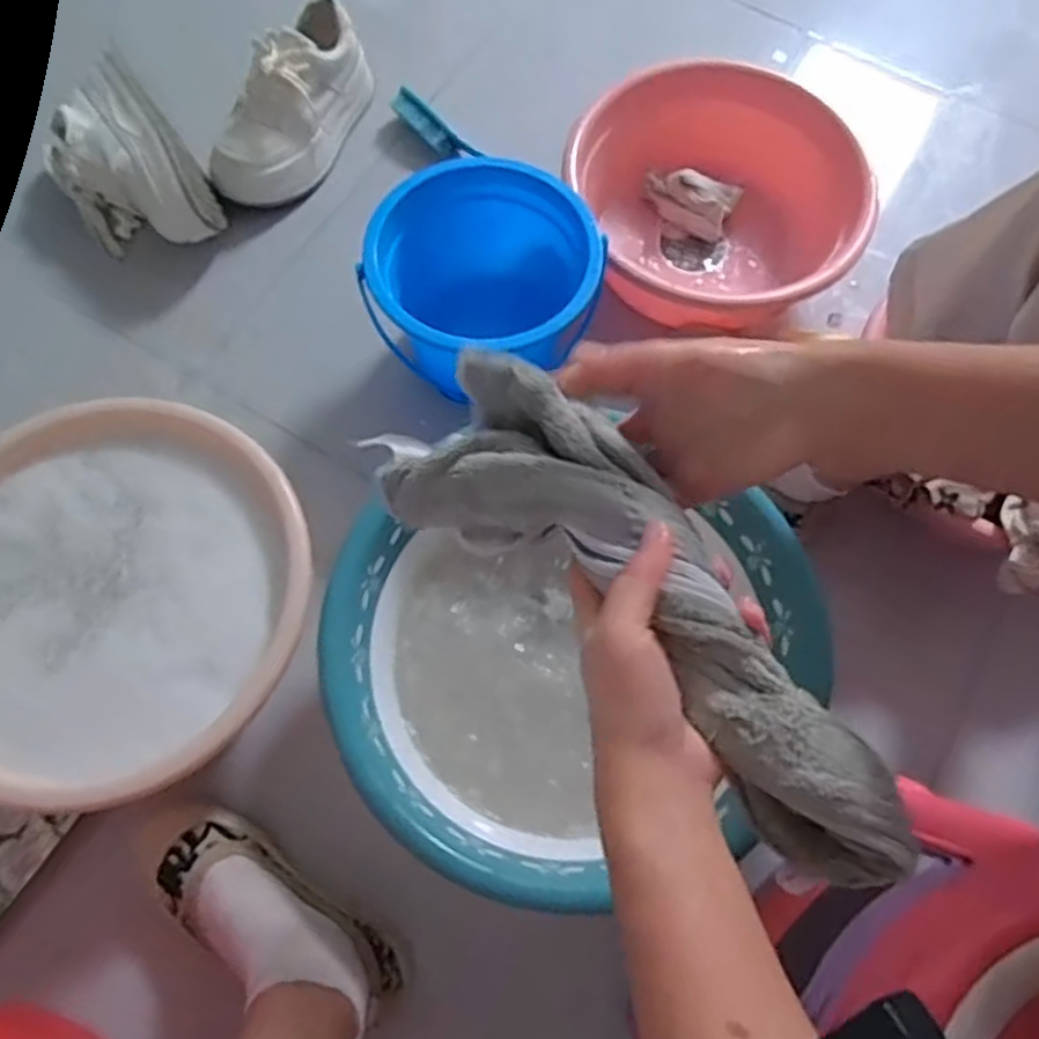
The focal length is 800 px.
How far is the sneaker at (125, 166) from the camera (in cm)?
84.3
